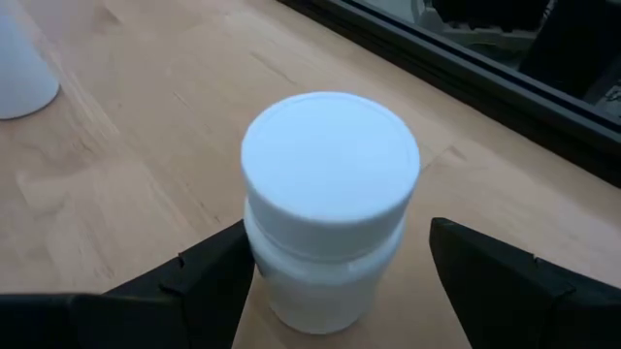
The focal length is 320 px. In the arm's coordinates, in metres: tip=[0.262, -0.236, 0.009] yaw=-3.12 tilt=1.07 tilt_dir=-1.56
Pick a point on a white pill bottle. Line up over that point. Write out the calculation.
White pill bottle: at (331, 158)
Where the gripper would land: (342, 230)
Offset right in the picture ~ -0.008 m
Offset up in the picture ~ -0.014 m (measured in the arm's xy plane; from this camera angle, the point appears above the landing spot)
Picture right, in the arm's axes = (cos(yaw), sin(yaw)) = (cos(-3.12), sin(-3.12)) = (-1.000, -0.022)
Picture up, in the arm's axes = (-sin(yaw), cos(yaw)) = (0.022, -1.000)
Move = offset right * picture right + offset up * picture up = -0.008 * (-1.000, -0.022) + (-0.014) * (0.022, -1.000) = (0.008, 0.014) m
Goal = tip + move = (0.262, -0.236) + (0.008, 0.014) = (0.270, -0.222) m
Length of the move = sqrt(0.008**2 + 0.014**2) = 0.016 m
Already lined up (within 0.02 m)? 0.016 < 0.02, so yes
